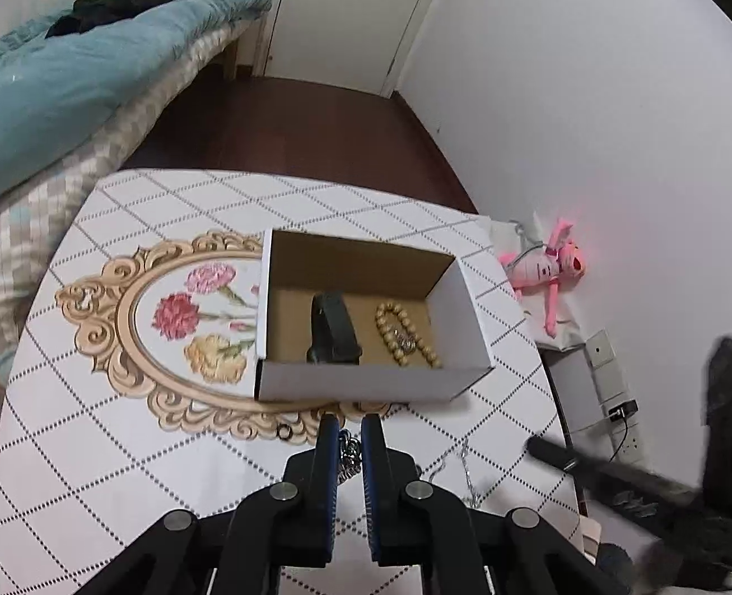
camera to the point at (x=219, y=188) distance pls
The depth is 385 millimeters.
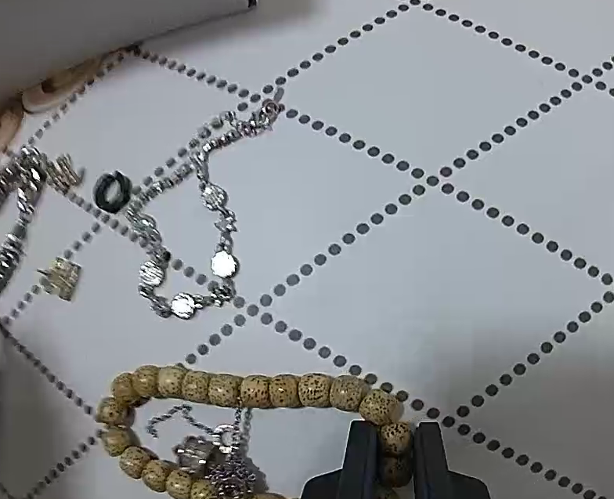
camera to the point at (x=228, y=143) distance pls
The depth is 151 millimeters.
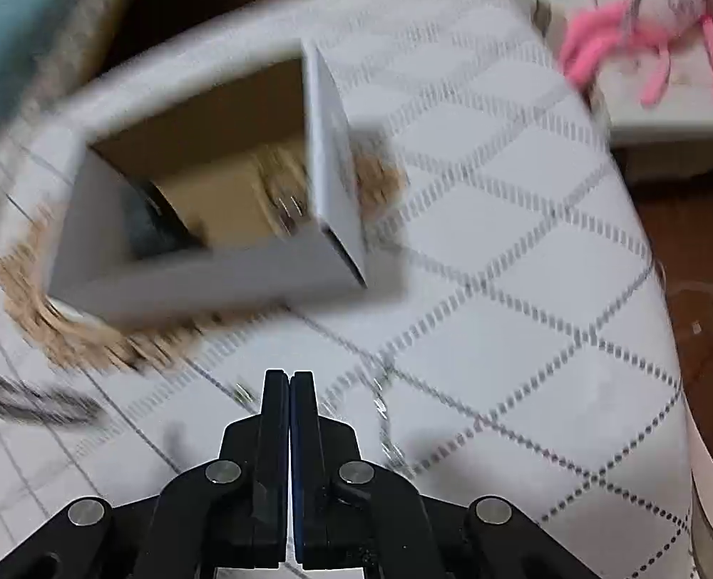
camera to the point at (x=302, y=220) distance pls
The depth is 258 millimeters.
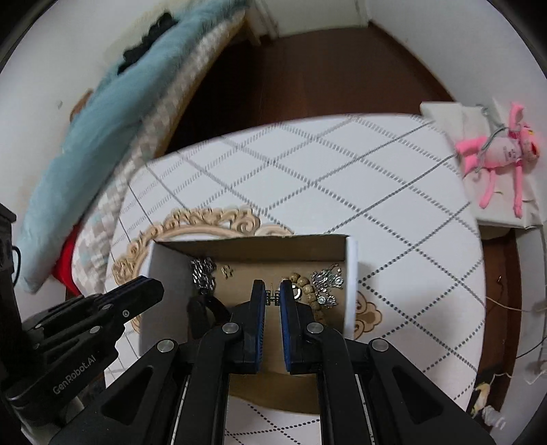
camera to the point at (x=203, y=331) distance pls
The depth is 156 millimeters.
